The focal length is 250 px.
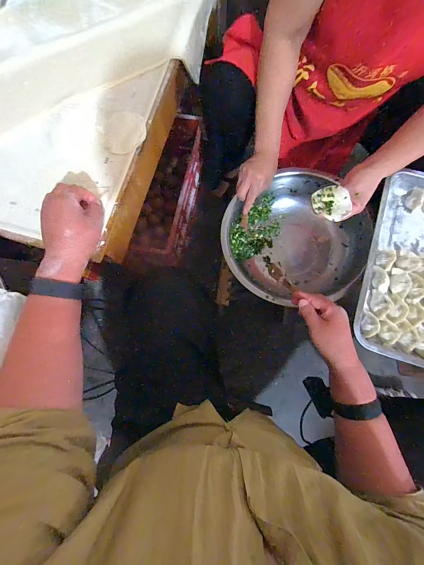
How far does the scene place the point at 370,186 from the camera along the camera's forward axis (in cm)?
49.0

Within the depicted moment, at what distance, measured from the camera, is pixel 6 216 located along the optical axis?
0.45 m

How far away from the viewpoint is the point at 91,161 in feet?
1.52

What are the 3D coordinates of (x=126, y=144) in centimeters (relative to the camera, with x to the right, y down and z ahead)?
(-15.7, -25.6, 46.6)

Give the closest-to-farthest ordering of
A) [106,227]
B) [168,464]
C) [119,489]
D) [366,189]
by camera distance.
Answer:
[119,489]
[168,464]
[106,227]
[366,189]

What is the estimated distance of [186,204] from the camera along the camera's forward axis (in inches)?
32.90

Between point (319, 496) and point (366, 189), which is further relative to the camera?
point (366, 189)

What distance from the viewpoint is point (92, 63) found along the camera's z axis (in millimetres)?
506

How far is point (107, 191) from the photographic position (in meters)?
0.44

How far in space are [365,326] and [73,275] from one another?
539 millimetres

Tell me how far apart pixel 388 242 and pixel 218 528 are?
588mm

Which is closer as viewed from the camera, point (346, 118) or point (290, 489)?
point (290, 489)

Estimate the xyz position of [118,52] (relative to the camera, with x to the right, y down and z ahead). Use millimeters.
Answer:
(-190, -468, 512)

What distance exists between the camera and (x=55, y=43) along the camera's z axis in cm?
51.7

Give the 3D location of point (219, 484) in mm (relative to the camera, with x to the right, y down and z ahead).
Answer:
(8, 200, 250)

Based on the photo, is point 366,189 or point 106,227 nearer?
point 106,227

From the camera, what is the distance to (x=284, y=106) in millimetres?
551

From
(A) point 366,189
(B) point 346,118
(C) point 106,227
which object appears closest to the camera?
(C) point 106,227

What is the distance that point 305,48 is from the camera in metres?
0.54

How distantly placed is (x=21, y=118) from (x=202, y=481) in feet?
2.17

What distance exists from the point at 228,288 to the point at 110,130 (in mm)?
423

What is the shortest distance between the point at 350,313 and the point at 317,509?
1.252ft

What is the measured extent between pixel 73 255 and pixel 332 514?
1.365 ft
